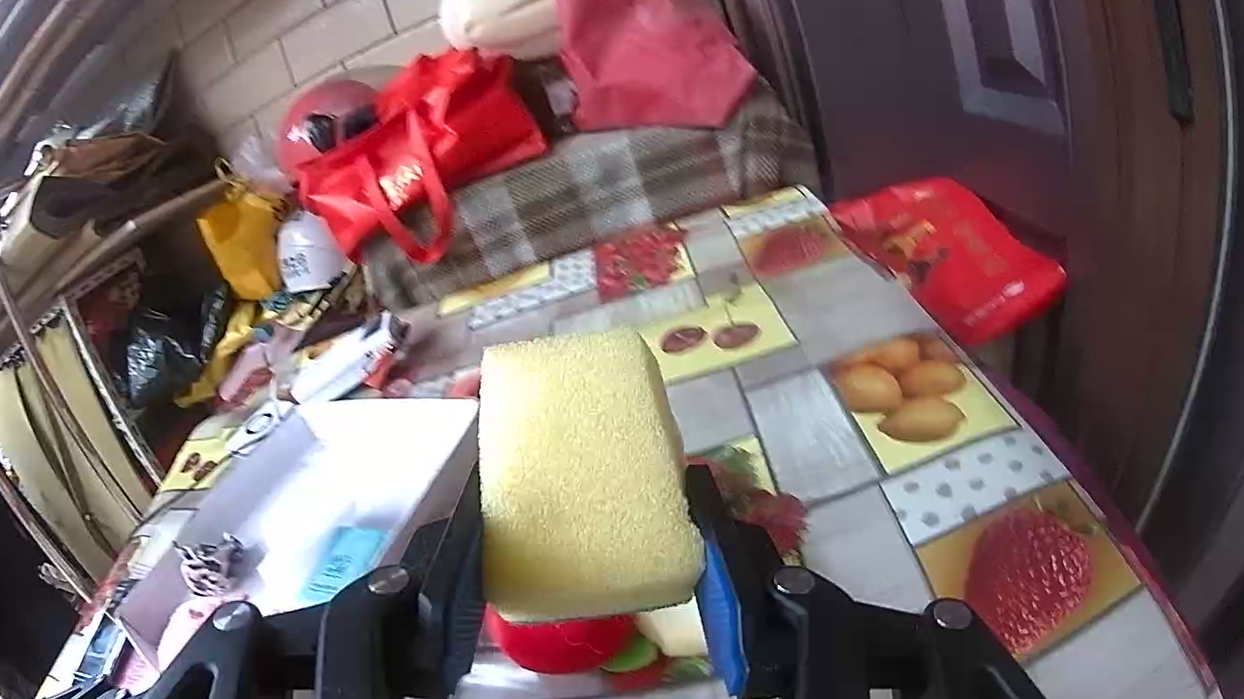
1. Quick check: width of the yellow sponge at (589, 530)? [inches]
Around 1.5 in across.
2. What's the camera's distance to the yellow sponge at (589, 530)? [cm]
9.3 cm.
